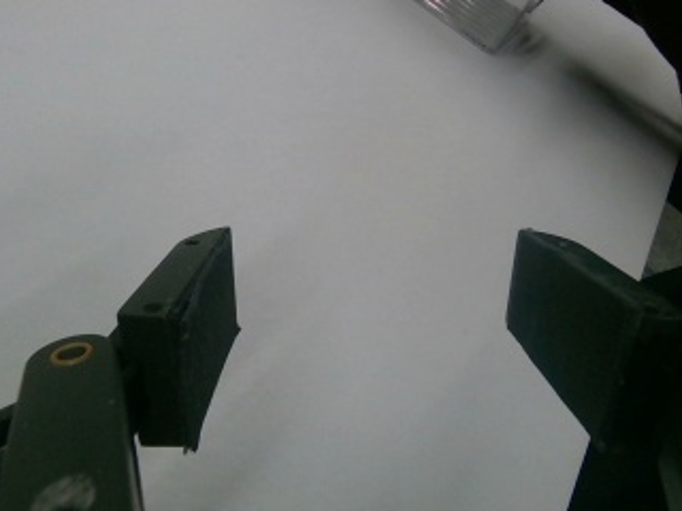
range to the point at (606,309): 8 cm
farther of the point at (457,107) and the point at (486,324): the point at (457,107)
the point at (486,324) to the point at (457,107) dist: 15 cm
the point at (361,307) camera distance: 20 cm
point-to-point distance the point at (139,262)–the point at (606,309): 15 cm
